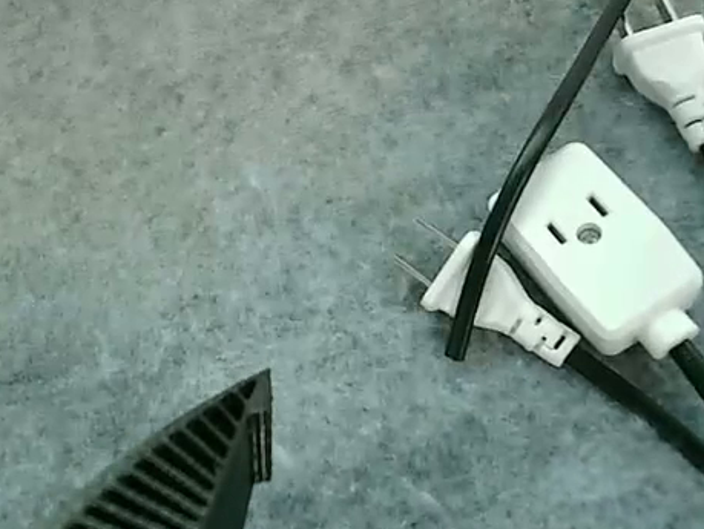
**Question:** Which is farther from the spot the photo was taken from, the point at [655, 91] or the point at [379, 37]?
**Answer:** point at [379, 37]

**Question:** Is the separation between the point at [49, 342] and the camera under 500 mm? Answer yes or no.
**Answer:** Yes.

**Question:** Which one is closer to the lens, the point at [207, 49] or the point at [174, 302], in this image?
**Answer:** point at [174, 302]

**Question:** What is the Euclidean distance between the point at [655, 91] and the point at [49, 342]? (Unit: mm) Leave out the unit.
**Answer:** 200

